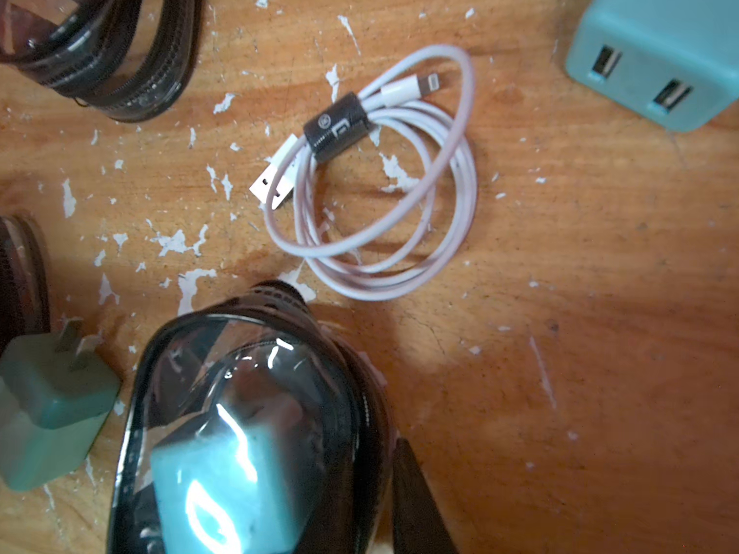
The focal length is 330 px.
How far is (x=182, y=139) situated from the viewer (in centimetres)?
15.1

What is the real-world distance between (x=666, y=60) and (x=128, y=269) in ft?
0.68

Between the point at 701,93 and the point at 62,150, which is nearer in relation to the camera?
the point at 701,93

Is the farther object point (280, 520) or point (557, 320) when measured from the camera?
point (557, 320)

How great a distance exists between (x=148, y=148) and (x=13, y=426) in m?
0.12

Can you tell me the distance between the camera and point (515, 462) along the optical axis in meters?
0.10

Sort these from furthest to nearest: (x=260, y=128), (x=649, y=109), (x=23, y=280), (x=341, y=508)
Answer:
1. (x=23, y=280)
2. (x=260, y=128)
3. (x=649, y=109)
4. (x=341, y=508)

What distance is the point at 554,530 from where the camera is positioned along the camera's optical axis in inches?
3.81

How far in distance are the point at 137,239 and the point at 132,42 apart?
0.08 meters

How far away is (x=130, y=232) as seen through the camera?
6.20 inches

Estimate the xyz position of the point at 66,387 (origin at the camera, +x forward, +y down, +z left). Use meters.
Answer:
(0.134, 0.041, 0.121)

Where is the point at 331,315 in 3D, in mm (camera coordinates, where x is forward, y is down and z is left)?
(123, 13, 14)

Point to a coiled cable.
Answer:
(372,188)

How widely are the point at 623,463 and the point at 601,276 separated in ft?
0.16

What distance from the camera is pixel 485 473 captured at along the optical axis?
0.10m

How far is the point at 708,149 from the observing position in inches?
3.57

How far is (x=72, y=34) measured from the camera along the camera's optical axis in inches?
4.77

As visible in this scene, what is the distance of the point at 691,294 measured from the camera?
9.0 cm
